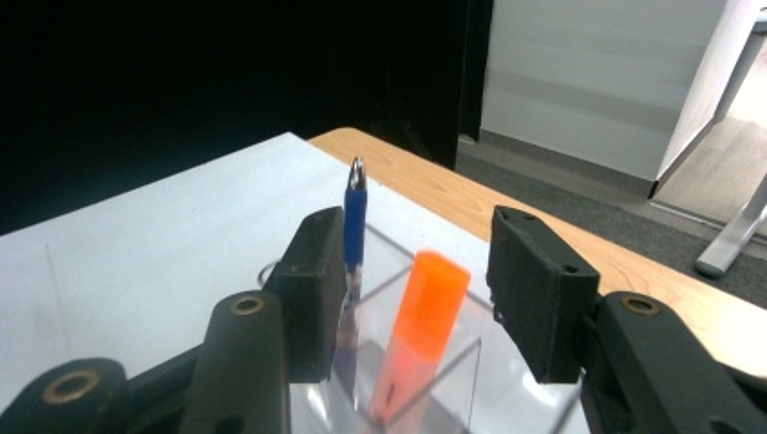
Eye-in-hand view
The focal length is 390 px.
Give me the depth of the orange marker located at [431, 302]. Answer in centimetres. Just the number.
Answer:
15.9
